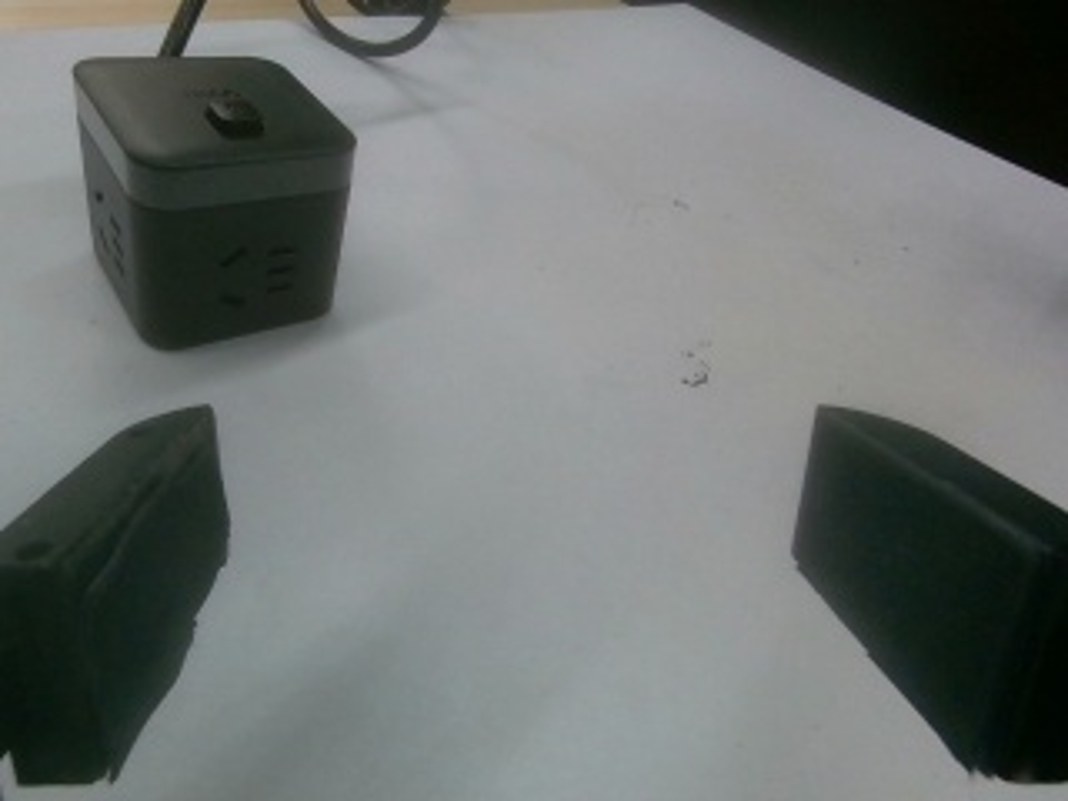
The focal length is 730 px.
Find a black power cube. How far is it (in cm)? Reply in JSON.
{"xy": [218, 148], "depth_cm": 17.2}
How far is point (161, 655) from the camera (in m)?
0.075
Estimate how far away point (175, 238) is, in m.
0.177
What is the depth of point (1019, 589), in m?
0.065
